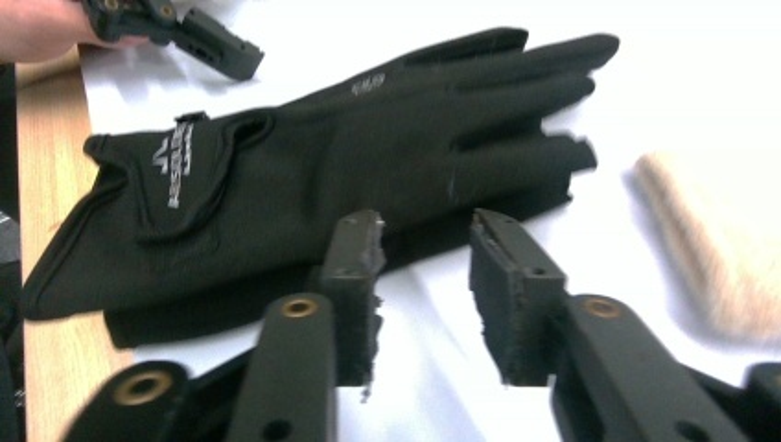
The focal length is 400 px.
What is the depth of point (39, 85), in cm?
24.9
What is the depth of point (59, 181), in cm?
20.7
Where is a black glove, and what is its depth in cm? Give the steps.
Position in the image: (218, 199)
Edges: (54, 240), (578, 100)
Apparent span = sqrt((578 - 54)^2 + (240 - 100)^2) = 542 px
Physical span ≈ 22.1 cm
Distance from the camera = focal length * physical span / apparent span = 400 * 22.1 / 542 = 16.3 cm
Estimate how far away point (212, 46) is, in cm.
19.9
